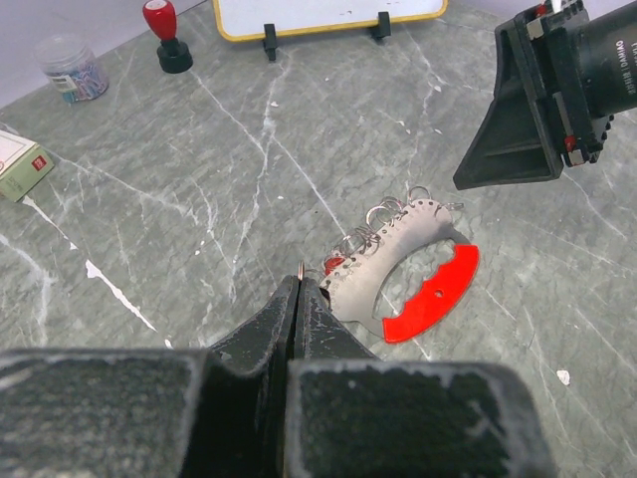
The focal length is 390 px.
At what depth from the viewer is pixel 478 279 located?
32.3cm

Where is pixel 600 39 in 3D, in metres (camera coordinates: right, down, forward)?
(0.155, -0.111, 0.211)

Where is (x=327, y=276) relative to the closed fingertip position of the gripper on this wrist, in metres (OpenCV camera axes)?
(0.008, 0.010, 0.179)

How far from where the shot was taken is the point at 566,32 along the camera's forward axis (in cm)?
20.6

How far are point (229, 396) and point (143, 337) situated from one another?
0.29 metres

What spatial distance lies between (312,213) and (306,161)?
67 mm

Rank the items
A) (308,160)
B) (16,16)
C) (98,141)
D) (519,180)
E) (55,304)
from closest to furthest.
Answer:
(519,180), (55,304), (308,160), (98,141), (16,16)

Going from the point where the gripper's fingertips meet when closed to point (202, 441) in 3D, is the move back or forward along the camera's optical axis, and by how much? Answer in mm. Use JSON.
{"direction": "back", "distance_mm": 109}

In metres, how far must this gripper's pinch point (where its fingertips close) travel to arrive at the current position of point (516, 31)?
0.19

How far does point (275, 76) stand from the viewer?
1.586ft

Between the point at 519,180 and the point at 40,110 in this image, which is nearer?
the point at 519,180

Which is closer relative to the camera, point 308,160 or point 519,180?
point 519,180

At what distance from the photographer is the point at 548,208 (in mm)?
360

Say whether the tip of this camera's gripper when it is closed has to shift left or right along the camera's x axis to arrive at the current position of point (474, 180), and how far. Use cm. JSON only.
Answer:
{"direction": "right", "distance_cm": 11.8}

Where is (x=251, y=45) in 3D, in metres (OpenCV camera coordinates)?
(-0.089, -0.265, 0.523)

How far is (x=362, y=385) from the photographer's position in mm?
33

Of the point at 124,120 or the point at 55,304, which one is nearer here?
the point at 55,304

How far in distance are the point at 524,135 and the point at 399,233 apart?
12.9cm

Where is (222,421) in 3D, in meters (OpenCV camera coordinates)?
(-0.012, 0.022, 0.047)

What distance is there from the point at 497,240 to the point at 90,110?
47.1 centimetres

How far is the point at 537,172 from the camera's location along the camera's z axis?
259 mm

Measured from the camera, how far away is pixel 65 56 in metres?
0.43

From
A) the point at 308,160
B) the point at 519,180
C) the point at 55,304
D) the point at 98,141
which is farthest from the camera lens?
the point at 98,141

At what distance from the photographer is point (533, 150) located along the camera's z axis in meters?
0.26

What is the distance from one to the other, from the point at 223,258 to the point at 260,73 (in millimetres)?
270

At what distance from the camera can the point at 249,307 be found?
316 mm

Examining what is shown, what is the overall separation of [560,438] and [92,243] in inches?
15.88
